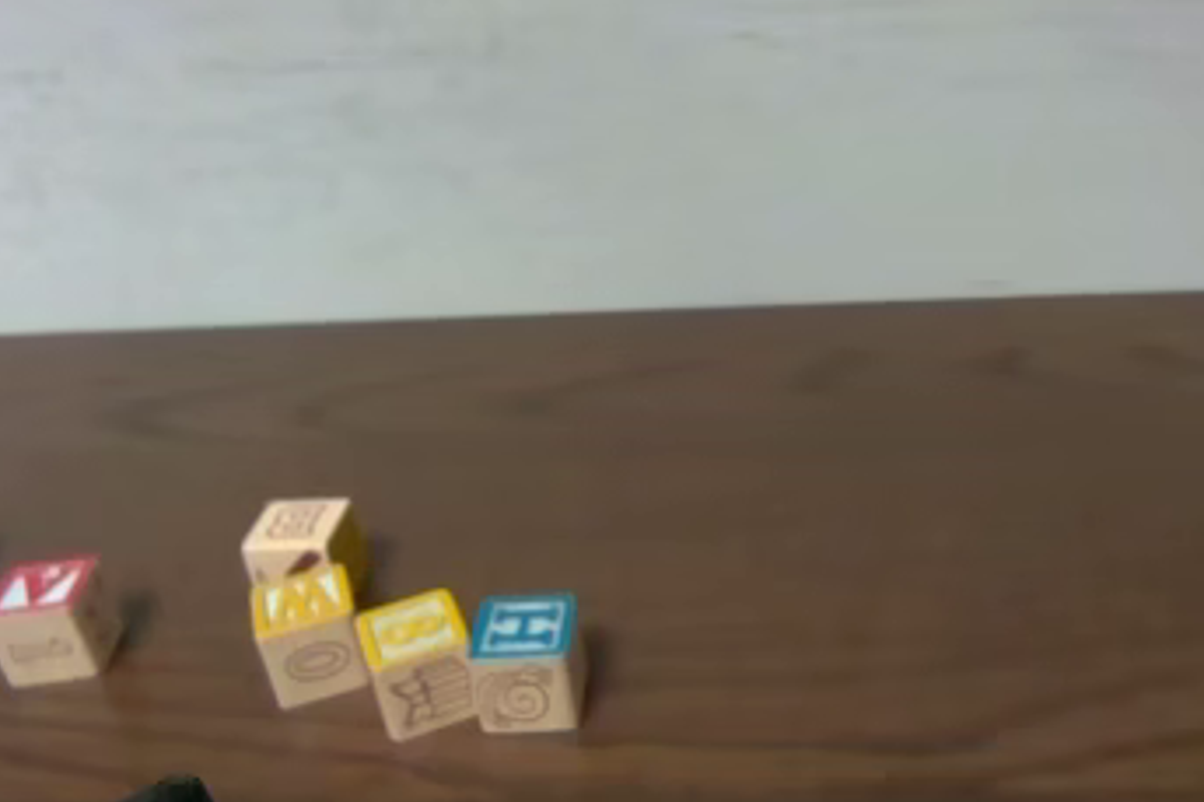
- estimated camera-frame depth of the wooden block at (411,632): 0.342 m
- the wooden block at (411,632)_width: 0.028 m
